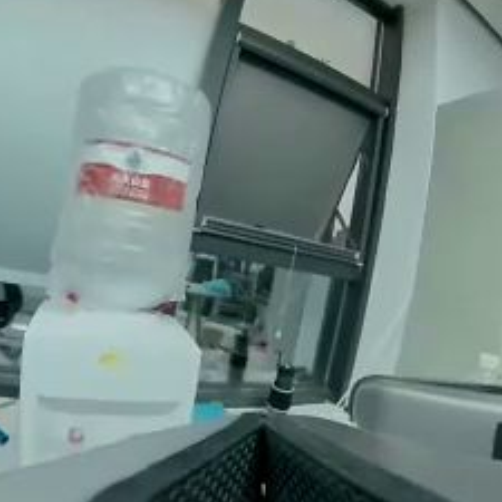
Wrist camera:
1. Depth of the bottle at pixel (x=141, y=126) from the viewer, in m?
0.545 m
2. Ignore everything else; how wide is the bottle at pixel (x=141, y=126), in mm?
221 mm
